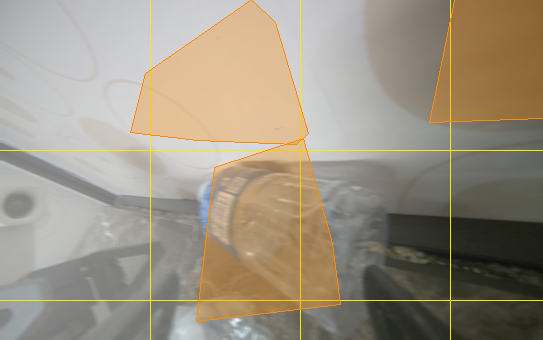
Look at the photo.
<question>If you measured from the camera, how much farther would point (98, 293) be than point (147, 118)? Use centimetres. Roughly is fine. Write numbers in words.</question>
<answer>three centimetres</answer>
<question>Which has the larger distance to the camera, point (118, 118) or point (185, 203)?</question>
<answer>point (185, 203)</answer>
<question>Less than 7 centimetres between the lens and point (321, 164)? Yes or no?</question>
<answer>no</answer>
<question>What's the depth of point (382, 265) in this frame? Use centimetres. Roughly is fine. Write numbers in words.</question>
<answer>twelve centimetres</answer>
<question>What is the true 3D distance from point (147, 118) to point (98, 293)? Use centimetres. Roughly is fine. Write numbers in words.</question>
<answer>eighteen centimetres</answer>
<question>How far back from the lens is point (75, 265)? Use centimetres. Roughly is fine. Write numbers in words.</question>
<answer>nineteen centimetres</answer>
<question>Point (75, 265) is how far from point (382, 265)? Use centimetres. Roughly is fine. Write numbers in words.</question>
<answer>twenty-eight centimetres</answer>
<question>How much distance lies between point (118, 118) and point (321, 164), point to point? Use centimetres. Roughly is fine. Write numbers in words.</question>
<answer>nineteen centimetres</answer>
